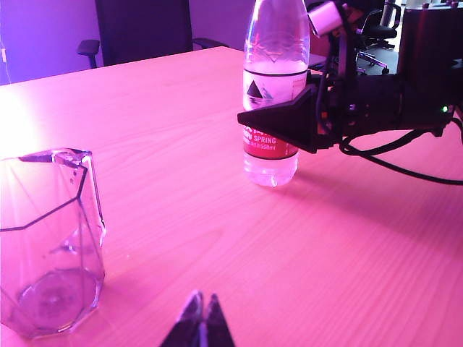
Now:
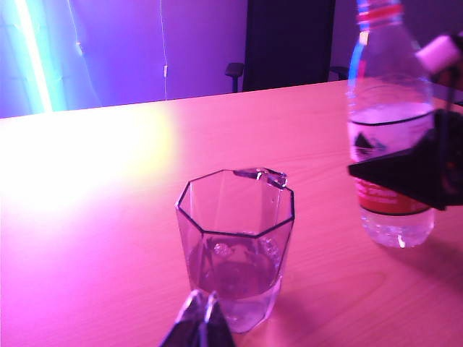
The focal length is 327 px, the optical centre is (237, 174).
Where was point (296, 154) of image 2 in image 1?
[143, 129]
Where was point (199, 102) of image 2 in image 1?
[30, 85]
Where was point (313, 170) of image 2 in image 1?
[159, 143]
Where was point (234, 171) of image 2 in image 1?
[20, 158]
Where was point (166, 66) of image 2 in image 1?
[3, 50]
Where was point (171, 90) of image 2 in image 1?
[13, 73]
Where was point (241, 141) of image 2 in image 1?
[80, 123]
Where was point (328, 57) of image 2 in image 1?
[188, 28]
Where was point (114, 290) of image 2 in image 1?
out of view
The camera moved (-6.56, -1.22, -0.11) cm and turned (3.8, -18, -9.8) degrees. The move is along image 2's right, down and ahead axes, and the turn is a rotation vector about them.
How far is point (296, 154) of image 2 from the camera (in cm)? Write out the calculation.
In image 1: (143, 129)
Lens distortion: small
Without the rotation = (143, 129) rotated by (-3.8, 18, 9.8) degrees = (255, 146)
Parallax in x = 255 - 296 = -41 px
Pixels from centre = 255 - 237 = 18 px
Depth = (focal length · move right - pixels from centre · move ahead) / parallax = (327 · (-6.56) - 18 · (-0.11)) / (-41) = (-2145.12 - (-1.98)) / (-41) = -2143.14 / (-41) = 52.3 cm
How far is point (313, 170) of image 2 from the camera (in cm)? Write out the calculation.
In image 1: (159, 143)
Lens distortion: small
Without the rotation = (159, 143) rotated by (-3.8, 18, 9.8) degrees = (267, 162)
Parallax in x = 267 - 313 = -46 px
Pixels from centre = 267 - 237 = 30 px
Depth = (focal length · move right - pixels from centre · move ahead) / parallax = (327 · (-6.56) - 30 · (-0.11)) / (-46) = (-2145.12 - (-3.3)) / (-46) = -2141.82 / (-46) = 46.6 cm
